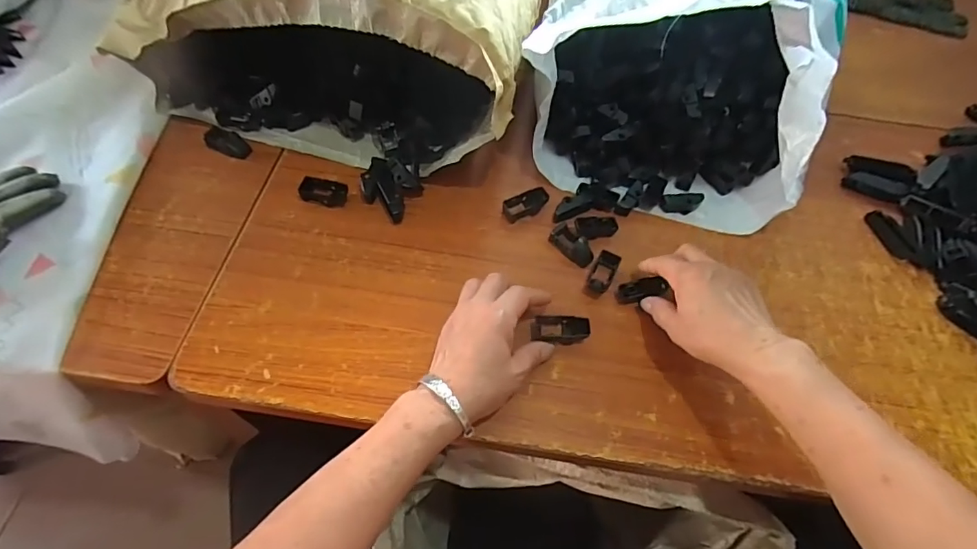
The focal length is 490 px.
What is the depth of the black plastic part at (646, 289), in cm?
47.9
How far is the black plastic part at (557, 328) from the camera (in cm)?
46.2
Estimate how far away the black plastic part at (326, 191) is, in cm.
53.3
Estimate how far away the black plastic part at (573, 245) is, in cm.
51.7
